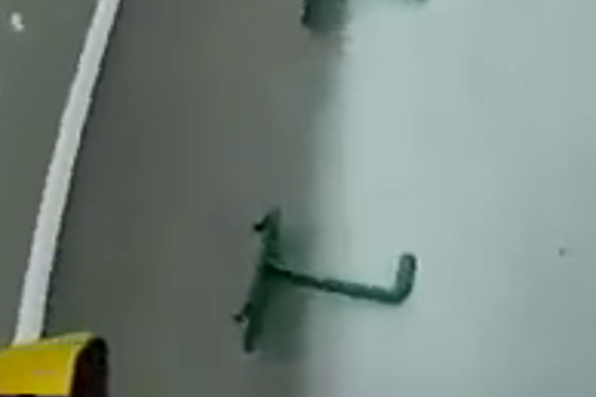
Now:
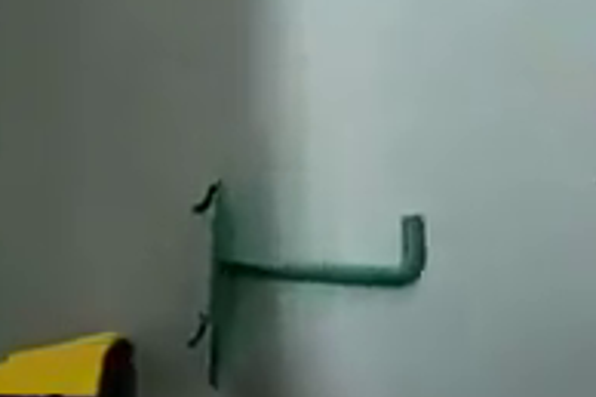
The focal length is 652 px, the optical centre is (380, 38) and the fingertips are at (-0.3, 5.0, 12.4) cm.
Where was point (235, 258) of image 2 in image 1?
[275, 264]
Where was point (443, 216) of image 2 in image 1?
[433, 259]
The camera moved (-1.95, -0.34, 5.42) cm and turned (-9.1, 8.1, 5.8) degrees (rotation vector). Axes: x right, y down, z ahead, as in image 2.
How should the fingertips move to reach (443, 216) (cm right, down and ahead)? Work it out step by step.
In image 1: (433, 259)
Lens distortion: small
Corrected for the turn = (433, 259) rotated by (9.1, -8.1, -5.8) degrees = (356, 146)
Parallax in x = 356 - 443 = -87 px
Pixels from centre = 356 - 380 = -24 px
Depth = (focal length × move right - pixels from centre × move ahead) / parallax = (652 × (-1.95) - (-24) × 5.42) / (-87) = (-1271.4 - (-130.08)) / (-87) = -1141.32 / (-87) = 13.1 cm
Right of the camera = (x - centre x) × depth / focal length = (443 - 380) × 13.1 / 652 = 1.3 cm
Down from the camera = (y - centre y) × depth / focal length = (216 - 38) × 13.1 / 652 = 3.6 cm
Offset = (right, down, depth) - fingertips = (1.3, 3.6, 13.1) - (-0.3, 5.0, 12.4) = (1.6, -1.4, 0.7) cm
Between the fingers? maybe
